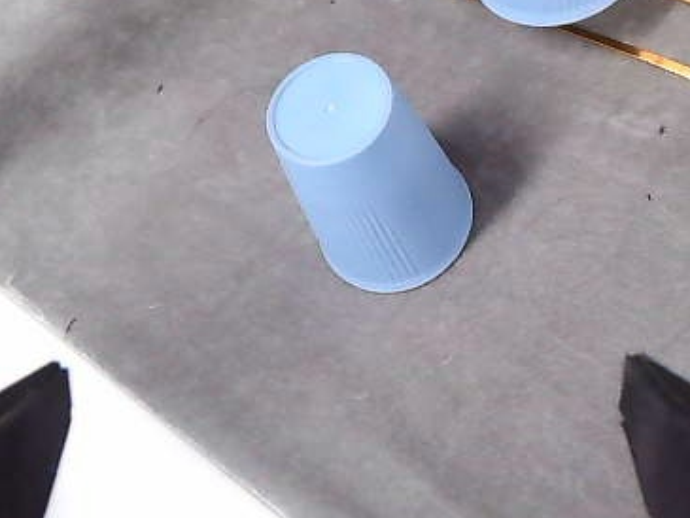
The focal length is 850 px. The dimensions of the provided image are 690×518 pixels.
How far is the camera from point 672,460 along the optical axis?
0.353ft

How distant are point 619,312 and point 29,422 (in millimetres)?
325

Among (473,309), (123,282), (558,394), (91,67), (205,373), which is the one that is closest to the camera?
(558,394)

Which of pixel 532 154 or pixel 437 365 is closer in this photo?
pixel 437 365

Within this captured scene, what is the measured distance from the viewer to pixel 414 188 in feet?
1.226

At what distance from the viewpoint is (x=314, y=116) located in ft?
1.152

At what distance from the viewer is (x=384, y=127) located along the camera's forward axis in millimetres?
340

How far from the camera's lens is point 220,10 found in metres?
0.546

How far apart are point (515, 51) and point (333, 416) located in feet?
0.721

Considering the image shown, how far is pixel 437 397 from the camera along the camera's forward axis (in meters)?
0.401

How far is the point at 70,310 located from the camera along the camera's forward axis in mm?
484

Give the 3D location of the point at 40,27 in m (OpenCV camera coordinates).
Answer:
(-0.215, -0.164, 0.592)

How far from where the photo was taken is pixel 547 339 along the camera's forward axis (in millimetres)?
396

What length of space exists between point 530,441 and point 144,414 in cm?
19.3

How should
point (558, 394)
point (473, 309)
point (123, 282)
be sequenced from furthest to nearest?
point (123, 282), point (473, 309), point (558, 394)

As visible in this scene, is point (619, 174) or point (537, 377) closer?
point (537, 377)

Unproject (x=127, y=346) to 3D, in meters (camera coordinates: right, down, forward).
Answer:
(-0.116, 0.047, 0.464)

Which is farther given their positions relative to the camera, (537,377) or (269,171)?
(269,171)

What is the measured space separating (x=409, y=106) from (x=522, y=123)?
0.341 feet

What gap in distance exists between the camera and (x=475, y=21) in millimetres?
481

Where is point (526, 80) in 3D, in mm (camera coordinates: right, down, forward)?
(98, -97, 454)

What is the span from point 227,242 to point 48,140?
160 mm
